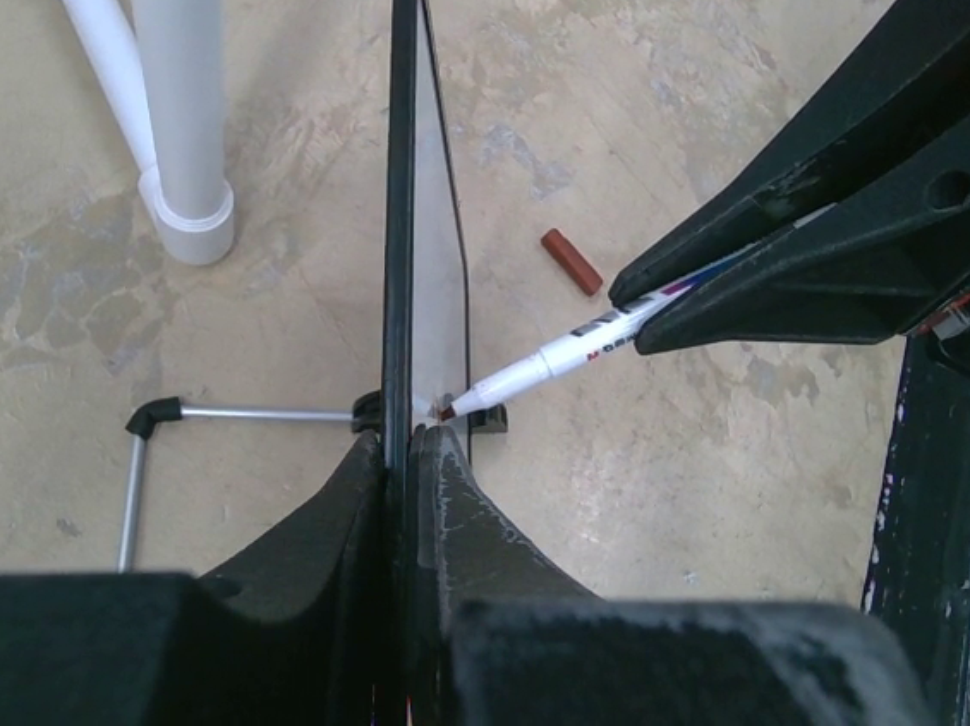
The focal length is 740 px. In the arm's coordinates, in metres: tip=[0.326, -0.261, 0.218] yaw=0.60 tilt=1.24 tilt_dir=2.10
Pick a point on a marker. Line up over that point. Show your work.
Marker: pixel (608, 332)
Spot straight below the gripper: (338, 542)
Gap right in the image ≈ 0.058 m
Gap up in the image ≈ 0.040 m
Image right, in the arm's axes = (cos(yaw), sin(yaw)) = (cos(0.60), sin(0.60)) = (0.825, 0.565)
Image up, in the arm's axes = (-sin(yaw), cos(yaw)) = (-0.565, 0.825)
Move = gap right * image right + gap up * image up = 0.058 * (0.825, 0.565) + 0.040 * (-0.565, 0.825) = (0.025, 0.066) m
New position = tip + move = (0.326, -0.261) + (0.025, 0.066) = (0.351, -0.195) m
Length of the move = sqrt(0.025^2 + 0.066^2) = 0.071 m
Lined up before moving (within 0.02 m)? 0.071 >= 0.02, so no
